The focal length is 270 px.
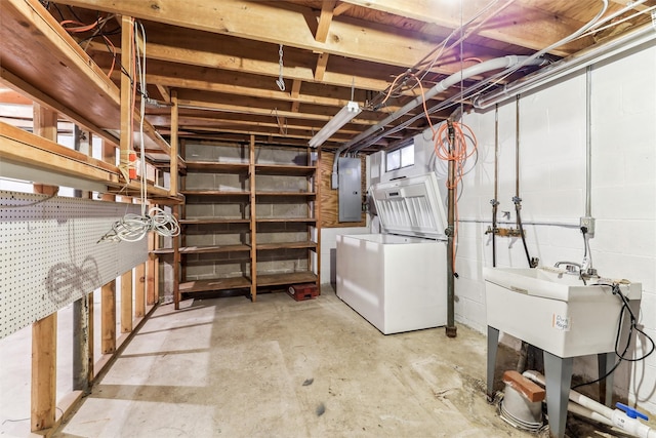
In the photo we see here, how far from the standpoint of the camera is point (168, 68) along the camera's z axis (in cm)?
210

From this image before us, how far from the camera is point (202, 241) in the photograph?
12.7ft

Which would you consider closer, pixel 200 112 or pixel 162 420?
pixel 162 420

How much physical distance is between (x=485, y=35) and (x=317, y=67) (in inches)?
42.9

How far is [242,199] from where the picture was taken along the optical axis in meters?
4.02

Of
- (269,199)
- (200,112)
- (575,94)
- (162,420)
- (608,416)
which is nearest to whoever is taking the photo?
(608,416)

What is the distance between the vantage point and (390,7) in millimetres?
1429

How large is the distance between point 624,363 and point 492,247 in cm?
106

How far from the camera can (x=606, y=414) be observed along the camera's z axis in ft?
4.37

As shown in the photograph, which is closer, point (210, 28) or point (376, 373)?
point (210, 28)

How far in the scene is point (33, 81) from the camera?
1222 mm

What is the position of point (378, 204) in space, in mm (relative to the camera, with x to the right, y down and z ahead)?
(706, -200, 3807)

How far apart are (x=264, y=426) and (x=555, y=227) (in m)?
2.33

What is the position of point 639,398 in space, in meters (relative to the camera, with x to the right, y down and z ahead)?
(1.81, 1.04, 1.59)

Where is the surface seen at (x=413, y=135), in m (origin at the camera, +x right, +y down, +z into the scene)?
(1.11, -1.07, 3.54)

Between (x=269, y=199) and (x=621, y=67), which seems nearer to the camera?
(x=621, y=67)

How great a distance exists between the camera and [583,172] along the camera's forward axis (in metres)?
1.82

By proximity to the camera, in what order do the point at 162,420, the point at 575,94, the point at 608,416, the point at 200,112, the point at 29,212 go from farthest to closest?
the point at 200,112, the point at 575,94, the point at 162,420, the point at 608,416, the point at 29,212

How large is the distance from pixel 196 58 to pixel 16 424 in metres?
2.39

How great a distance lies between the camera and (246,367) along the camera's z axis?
2096mm

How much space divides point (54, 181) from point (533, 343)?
7.69ft

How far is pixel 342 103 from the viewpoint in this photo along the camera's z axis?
2607mm

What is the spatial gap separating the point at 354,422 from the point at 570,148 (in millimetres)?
2269
